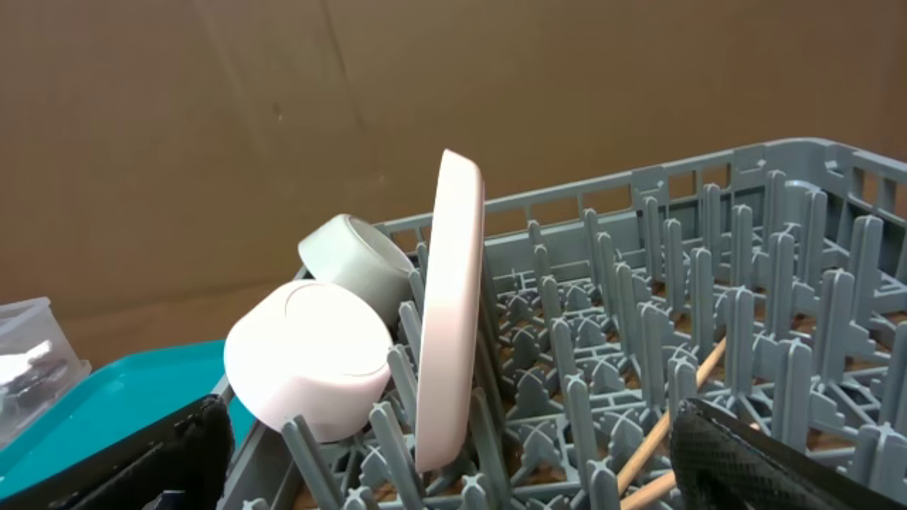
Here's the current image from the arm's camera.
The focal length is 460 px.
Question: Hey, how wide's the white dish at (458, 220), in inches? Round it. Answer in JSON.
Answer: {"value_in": 1}

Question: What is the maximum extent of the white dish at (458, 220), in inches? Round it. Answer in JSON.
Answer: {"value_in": 6}

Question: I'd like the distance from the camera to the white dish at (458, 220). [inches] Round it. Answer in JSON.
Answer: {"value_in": 8}

